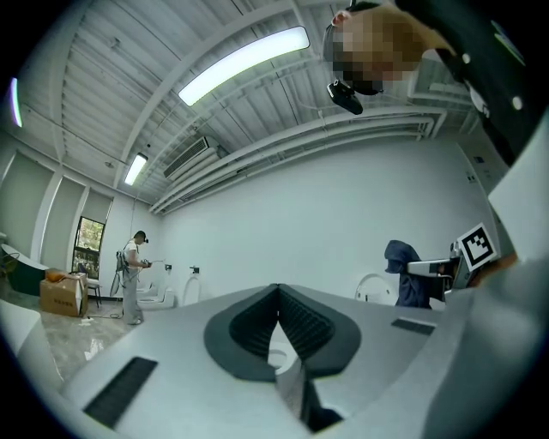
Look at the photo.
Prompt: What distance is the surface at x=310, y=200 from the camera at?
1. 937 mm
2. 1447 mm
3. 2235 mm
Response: 2

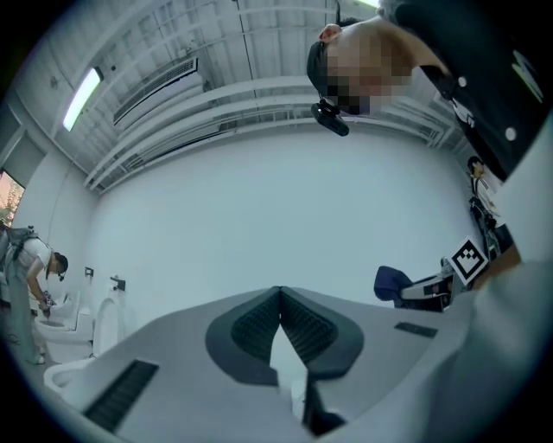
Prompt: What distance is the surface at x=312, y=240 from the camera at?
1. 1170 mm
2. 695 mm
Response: 2

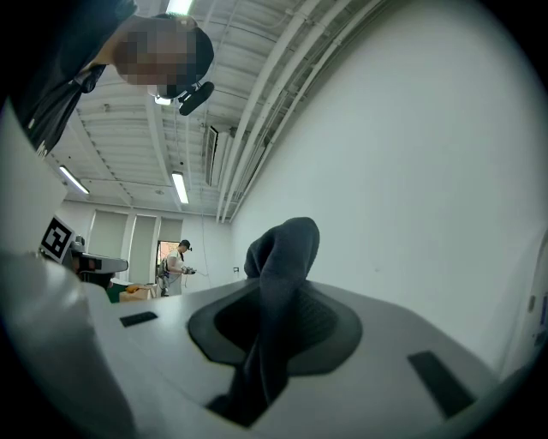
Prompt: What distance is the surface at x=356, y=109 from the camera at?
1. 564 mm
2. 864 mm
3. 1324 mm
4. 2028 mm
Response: 1

